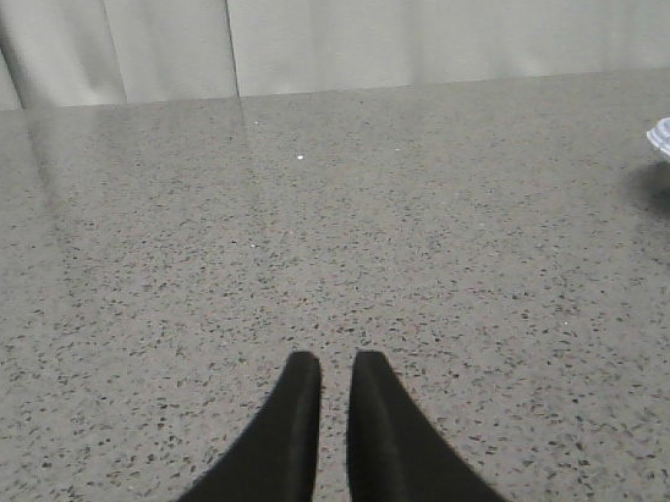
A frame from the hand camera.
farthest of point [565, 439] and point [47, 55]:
point [47, 55]
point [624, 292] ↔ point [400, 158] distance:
201 mm
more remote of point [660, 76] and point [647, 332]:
point [660, 76]
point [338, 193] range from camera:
381 mm
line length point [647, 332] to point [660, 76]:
407 mm
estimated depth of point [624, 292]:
263 mm
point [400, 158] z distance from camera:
428 mm
